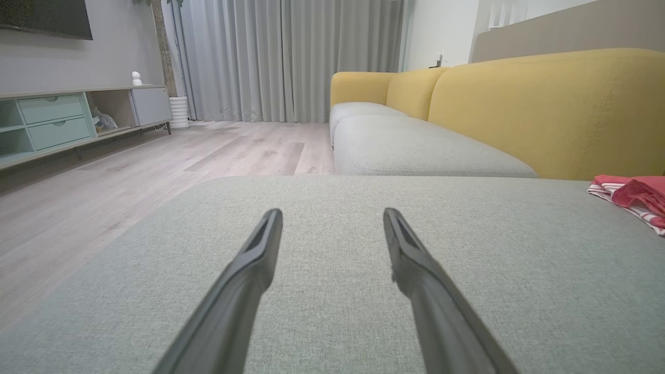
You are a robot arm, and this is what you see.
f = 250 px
depth check: the surface at (x=581, y=116) vs the surface at (x=80, y=353), which is farther -> the surface at (x=581, y=116)
how far away is the surface at (x=571, y=210) from the camera in this shot
Report lengths in centimeters. -> 36 cm
Checking: how far is the surface at (x=146, y=71) from my camera right now (centimeters)? -> 272 cm
The surface at (x=440, y=82) or the surface at (x=208, y=145): which one is farther away from the camera? -> the surface at (x=208, y=145)
Tell me the distance from the viewpoint to the surface at (x=110, y=79). Report lengths in centimeters. -> 224 cm
How far is the surface at (x=571, y=210) from the surface at (x=440, y=82) (centimeters)? -> 141 cm
